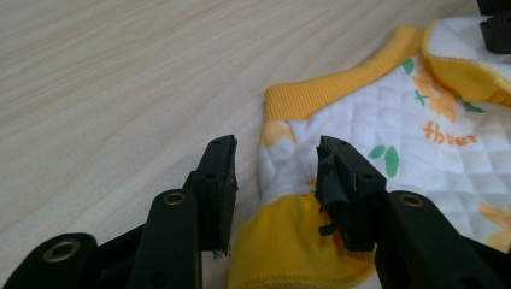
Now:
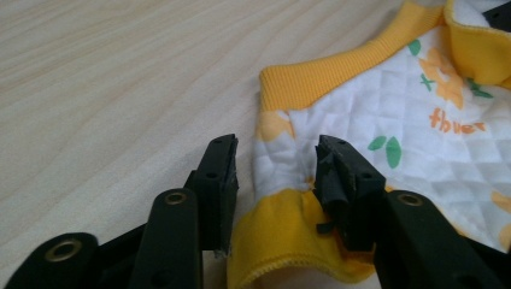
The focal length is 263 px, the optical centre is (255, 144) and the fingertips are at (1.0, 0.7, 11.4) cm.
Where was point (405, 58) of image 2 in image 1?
[399, 76]
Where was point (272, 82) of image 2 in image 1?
[275, 98]
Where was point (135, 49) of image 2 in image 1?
[153, 71]
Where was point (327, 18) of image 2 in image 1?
[332, 42]
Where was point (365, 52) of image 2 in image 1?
[362, 71]
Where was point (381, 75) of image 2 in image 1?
[377, 90]
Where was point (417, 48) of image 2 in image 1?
[410, 67]
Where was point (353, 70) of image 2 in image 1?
[351, 86]
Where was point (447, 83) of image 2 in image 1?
[440, 99]
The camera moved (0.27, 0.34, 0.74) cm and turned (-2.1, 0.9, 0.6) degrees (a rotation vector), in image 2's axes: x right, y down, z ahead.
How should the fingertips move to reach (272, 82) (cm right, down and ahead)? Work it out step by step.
Match in image 1: (275, 98)
Lens distortion: small
Without the rotation = (275, 98) rotated by (2.1, -0.9, -0.6) degrees = (270, 88)
Parallax in y = 88 - 82 = 6 px, too small to triangulate
Estimated depth ~ 11.3 cm
Right of the camera = (x - centre x) * depth / focal length = (272 - 255) * 11.3 / 263 = 0.7 cm
Down from the camera = (y - centre y) * depth / focal length = (82 - 144) * 11.3 / 263 = -2.7 cm
From the fingertips = (right, down, depth) - fingertips = (0.7, -2.7, 11.3) - (1.0, 0.7, 11.4) = (-0.3, -3.4, -0.1) cm
Would closing now pinch that exact spot? no
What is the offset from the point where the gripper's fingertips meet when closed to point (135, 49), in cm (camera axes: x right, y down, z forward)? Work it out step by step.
Match in image 1: (153, 71)
Lens distortion: small
Without the rotation = (153, 71) rotated by (2.1, -0.9, -0.6) degrees = (146, 61)
Parallax in y = 61 - 49 = 12 px
Pixels from centre = 61 - 144 = -83 px
Depth = (focal length * move down - pixels from centre * move ahead) / parallax = (263 * 0.34 - (-83) * 0.74) / 12 = (89.42 - (-61.42)) / 12 = 150.84 / 12 = 12.6 cm
Right of the camera = (x - centre x) * depth / focal length = (135 - 255) * 12.6 / 263 = -5.7 cm
Down from the camera = (y - centre y) * depth / focal length = (49 - 144) * 12.6 / 263 = -4.6 cm
From the fingertips = (right, down, depth) - fingertips = (-5.7, -4.6, 12.6) - (1.0, 0.7, 11.4) = (-6.7, -5.3, 1.2) cm
Would closing now pinch that exact spot? no
